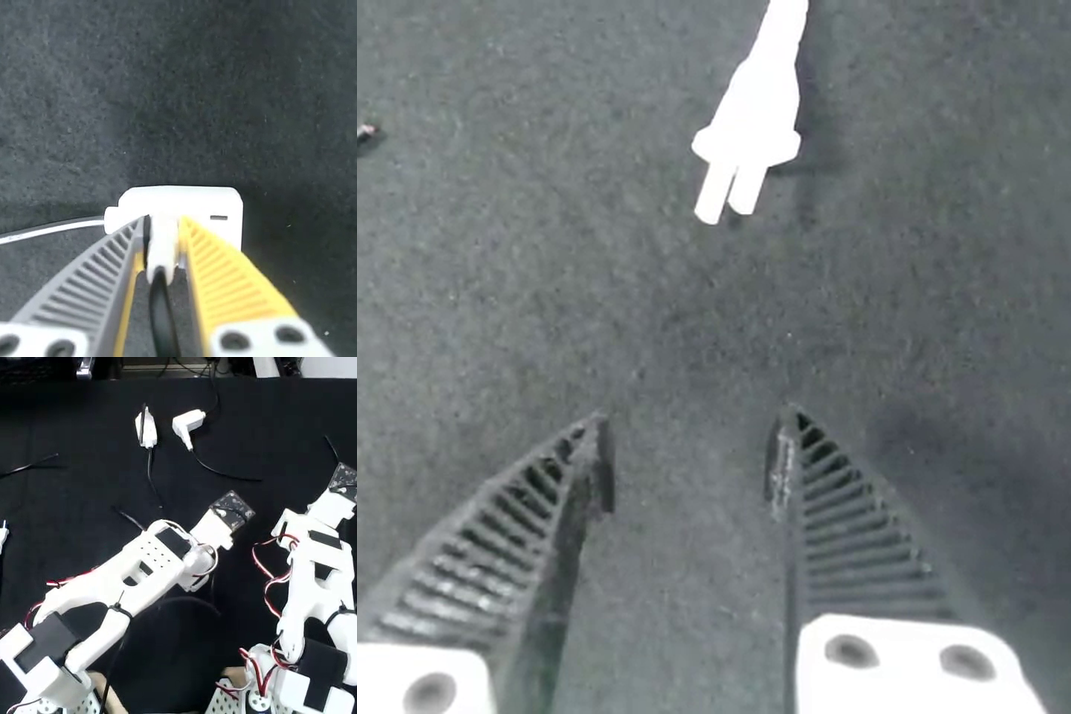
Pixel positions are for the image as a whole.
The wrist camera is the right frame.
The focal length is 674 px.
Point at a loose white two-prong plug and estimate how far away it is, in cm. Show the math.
Position in the image: (750, 117)
Endpoints: (703, 222), (798, 50)
Size in the image = sqrt((798 - 703)^2 + (222 - 50)^2) = 196 px
True size ≈ 4.2 cm
Distance from the camera = focal length * true size / size in the image = 674 * 4.2 / 196 = 14.4 cm
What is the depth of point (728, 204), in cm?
15.2
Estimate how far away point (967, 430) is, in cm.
14.2
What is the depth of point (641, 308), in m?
0.155
